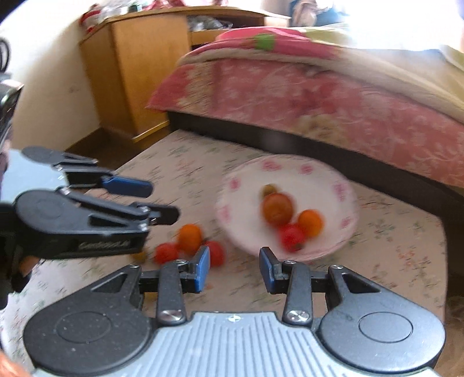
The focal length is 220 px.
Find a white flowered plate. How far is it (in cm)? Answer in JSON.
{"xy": [342, 186], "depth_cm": 27.5}
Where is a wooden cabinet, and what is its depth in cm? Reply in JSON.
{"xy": [136, 67], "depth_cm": 65.1}
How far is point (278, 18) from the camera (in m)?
1.12
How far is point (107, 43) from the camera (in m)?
0.55
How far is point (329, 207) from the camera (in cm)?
27.4
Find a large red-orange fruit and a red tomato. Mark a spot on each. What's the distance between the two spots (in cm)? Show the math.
Large red-orange fruit: pixel (277, 209), depth: about 24.5 cm
Red tomato: pixel (292, 238), depth: about 22.3 cm
Gap in the image plane: about 3.2 cm
Depth gap = 24.5 - 22.3 = 2.2 cm
Total distance = sqrt(gap in the image plane^2 + depth gap^2) = sqrt(3.2^2 + 2.2^2) = 3.9 cm
